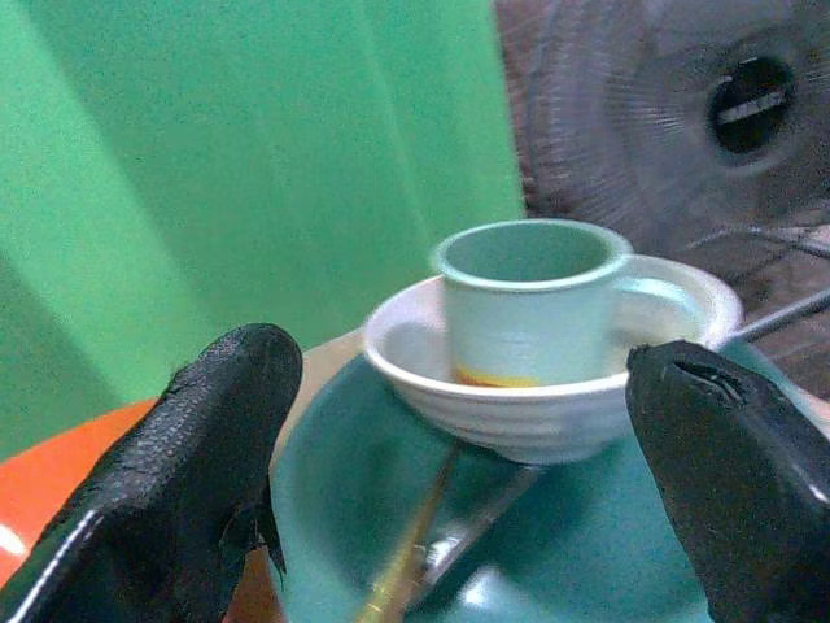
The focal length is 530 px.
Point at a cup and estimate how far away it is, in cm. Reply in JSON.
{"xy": [525, 266], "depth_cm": 26.4}
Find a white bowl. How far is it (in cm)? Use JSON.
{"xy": [551, 422], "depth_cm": 17.8}
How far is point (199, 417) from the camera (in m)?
0.065
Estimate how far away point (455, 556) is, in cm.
20.9
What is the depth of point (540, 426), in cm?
18.0
